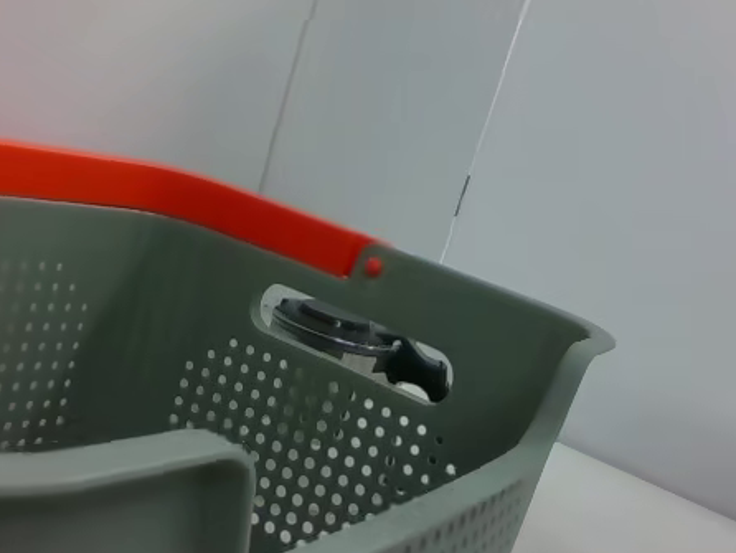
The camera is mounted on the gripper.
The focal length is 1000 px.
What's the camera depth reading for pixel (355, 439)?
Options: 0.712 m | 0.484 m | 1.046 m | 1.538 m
0.484 m
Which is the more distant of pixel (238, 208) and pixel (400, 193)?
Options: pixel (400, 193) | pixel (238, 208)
pixel (400, 193)
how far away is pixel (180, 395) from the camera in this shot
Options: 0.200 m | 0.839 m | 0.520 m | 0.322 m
0.520 m
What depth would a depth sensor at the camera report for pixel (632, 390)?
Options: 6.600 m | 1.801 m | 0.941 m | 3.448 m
0.941 m
